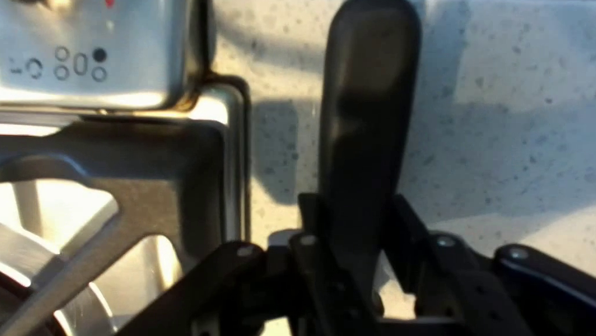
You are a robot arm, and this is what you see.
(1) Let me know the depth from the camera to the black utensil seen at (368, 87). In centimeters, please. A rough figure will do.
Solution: 13 cm
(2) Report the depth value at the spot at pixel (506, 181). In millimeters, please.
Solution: 180 mm
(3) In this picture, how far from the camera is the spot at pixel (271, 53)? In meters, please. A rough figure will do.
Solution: 0.16 m
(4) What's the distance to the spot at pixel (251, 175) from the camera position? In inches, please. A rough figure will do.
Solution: 7 in
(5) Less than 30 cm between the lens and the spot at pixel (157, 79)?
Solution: yes
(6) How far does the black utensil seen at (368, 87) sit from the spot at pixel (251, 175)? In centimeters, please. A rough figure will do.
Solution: 7 cm
